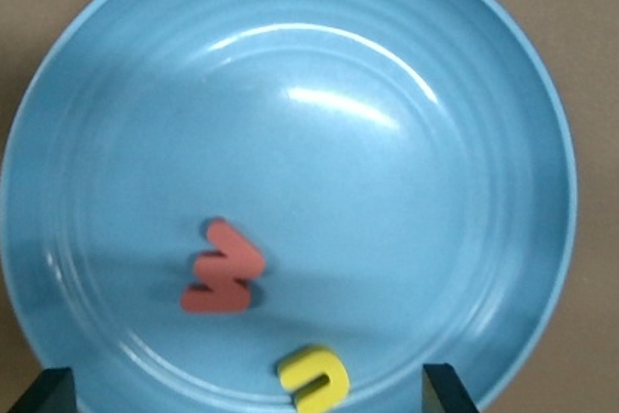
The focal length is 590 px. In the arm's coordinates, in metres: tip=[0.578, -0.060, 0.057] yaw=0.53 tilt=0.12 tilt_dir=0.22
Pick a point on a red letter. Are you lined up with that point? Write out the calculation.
Red letter: pixel (225, 269)
Going straight down, the gripper lands at: (241, 303)
Gap right in the image ≈ -0.006 m
Gap up in the image ≈ 0.014 m
Image right, in the arm's axes = (cos(yaw), sin(yaw)) = (cos(0.53), sin(0.53)) = (0.863, 0.506)
Image up, in the arm's axes = (-sin(yaw), cos(yaw)) = (-0.506, 0.863)
Move = gap right × image right + gap up × image up = -0.006 × (0.863, 0.506) + 0.014 × (-0.506, 0.863) = (-0.012, 0.009) m
New position = tip + move = (0.578, -0.060) + (-0.012, 0.009) = (0.566, -0.051) m
Distance to move = √((-0.012)² + 0.009²) = 0.015 m
Lined up (within 0.02 m)? 0.015 < 0.02, so yes
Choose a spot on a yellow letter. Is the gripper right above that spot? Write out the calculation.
Yellow letter: pixel (313, 381)
Going straight down, the gripper lands at: (241, 303)
Gap right in the image ≈ 0.026 m
Gap up in the image ≈ -0.034 m
Image right, in the arm's axes = (cos(yaw), sin(yaw)) = (cos(0.53), sin(0.53)) = (0.863, 0.506)
Image up, in the arm's axes = (-sin(yaw), cos(yaw)) = (-0.506, 0.863)
Move = gap right × image right + gap up × image up = 0.026 × (0.863, 0.506) + (-0.034) × (-0.506, 0.863) = (0.040, -0.016) m
New position = tip + move = (0.578, -0.060) + (0.040, -0.016) = (0.618, -0.076) m
Distance to move = √(0.040² + (-0.016)²) = 0.043 m
Lined up (within 0.02 m)? 0.043 ≥ 0.02, so no
